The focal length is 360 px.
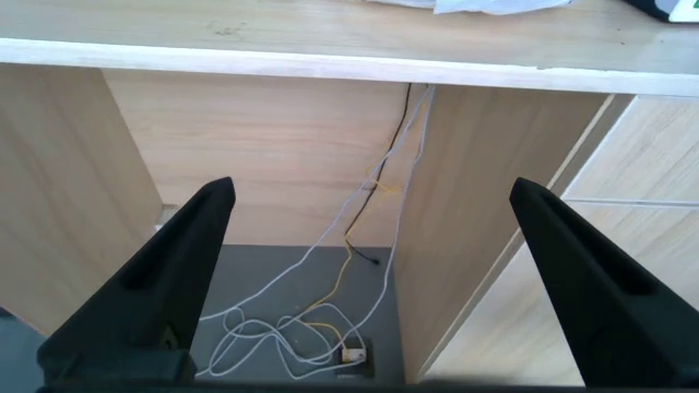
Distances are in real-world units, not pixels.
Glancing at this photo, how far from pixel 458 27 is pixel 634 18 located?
19.5cm

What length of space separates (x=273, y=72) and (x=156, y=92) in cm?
72.2

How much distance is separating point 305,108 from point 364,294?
26.13 inches

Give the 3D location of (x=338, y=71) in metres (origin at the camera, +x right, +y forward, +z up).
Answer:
(-0.011, 0.307, 0.113)

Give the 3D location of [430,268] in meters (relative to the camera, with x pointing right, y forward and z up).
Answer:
(0.193, 0.874, -0.156)

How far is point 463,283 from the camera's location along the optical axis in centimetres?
67.0

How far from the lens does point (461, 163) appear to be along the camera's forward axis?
0.699 m

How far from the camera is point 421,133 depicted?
0.961 m

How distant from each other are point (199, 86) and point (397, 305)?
0.892 metres

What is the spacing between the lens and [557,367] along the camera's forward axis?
0.824 meters

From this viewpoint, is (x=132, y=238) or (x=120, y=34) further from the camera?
(x=132, y=238)

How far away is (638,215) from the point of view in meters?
0.435

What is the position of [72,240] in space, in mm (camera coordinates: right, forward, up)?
(-597, 766, -79)

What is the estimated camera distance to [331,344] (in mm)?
1142

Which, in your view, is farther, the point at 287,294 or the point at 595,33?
the point at 287,294

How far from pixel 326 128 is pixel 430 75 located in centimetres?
67.5

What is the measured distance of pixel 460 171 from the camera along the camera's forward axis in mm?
705

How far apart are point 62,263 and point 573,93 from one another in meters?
0.947

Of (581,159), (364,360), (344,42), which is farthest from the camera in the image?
(364,360)

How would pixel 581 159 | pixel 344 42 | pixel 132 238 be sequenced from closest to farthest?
pixel 344 42
pixel 581 159
pixel 132 238

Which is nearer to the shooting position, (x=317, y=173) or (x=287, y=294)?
(x=317, y=173)

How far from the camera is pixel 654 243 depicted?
47.4cm

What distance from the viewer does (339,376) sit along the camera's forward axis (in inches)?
42.85
